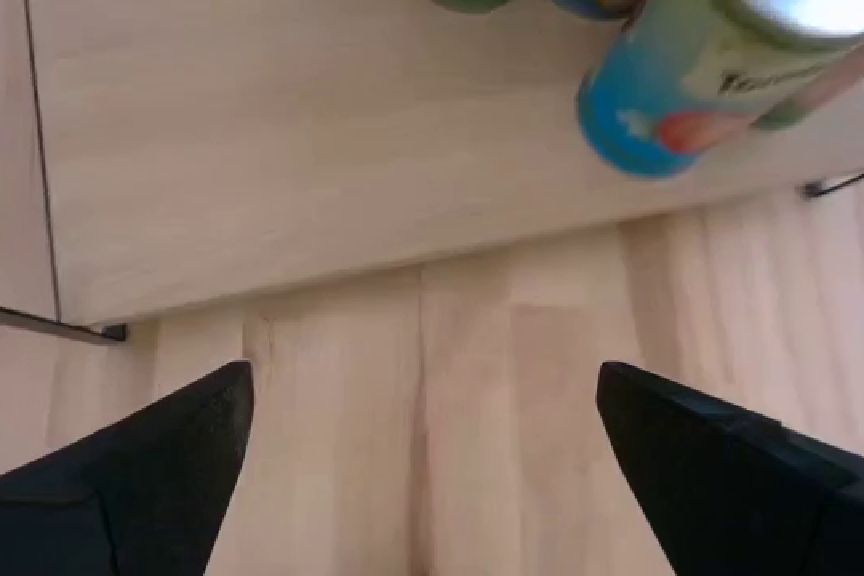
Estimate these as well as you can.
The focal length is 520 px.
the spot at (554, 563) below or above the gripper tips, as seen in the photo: below
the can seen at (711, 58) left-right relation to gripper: right
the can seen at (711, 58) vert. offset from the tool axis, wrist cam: up: 2.7 inches
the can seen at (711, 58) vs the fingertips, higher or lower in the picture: higher
